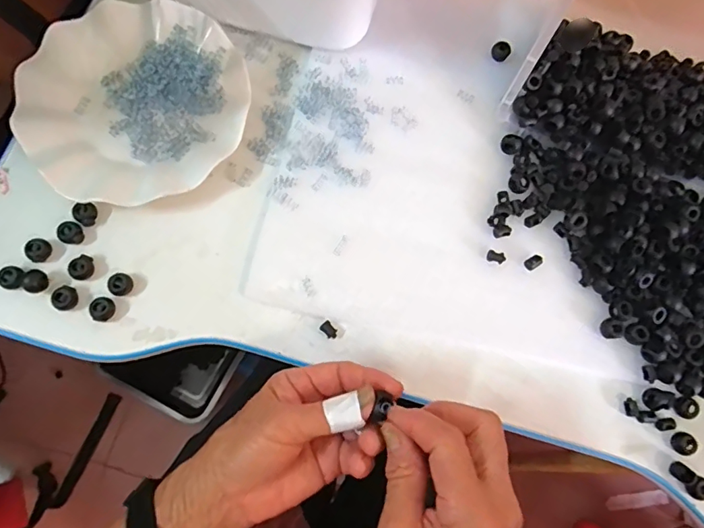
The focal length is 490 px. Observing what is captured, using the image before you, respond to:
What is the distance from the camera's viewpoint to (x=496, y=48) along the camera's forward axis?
0.461 metres

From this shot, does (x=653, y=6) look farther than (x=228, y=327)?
Yes

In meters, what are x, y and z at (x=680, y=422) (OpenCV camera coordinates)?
(0.270, 0.130, 0.399)

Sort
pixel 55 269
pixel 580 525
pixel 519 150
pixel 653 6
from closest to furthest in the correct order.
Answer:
pixel 55 269
pixel 519 150
pixel 653 6
pixel 580 525

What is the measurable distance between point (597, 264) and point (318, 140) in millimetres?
257

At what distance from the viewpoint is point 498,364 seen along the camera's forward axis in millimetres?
393

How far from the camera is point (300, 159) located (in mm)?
414

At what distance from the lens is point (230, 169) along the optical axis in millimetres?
417

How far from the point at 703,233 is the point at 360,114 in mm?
308

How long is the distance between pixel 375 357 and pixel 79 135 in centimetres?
30.7

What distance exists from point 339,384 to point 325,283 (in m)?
0.093

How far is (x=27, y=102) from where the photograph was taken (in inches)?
15.71

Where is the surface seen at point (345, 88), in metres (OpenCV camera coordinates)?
(-0.006, -0.159, 0.439)

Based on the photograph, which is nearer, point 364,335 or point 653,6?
point 364,335

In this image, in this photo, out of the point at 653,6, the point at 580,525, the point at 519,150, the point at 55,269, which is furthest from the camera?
the point at 580,525

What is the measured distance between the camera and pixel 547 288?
0.408 metres

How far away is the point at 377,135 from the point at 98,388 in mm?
825

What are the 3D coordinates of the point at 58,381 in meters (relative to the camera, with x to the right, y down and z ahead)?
(-0.574, 0.230, 0.952)

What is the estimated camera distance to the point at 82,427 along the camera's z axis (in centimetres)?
94.1

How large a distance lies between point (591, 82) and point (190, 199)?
1.188 feet

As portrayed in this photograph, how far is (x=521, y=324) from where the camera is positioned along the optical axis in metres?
0.400

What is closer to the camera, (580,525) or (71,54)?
(71,54)

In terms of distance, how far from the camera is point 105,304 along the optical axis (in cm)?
36.9
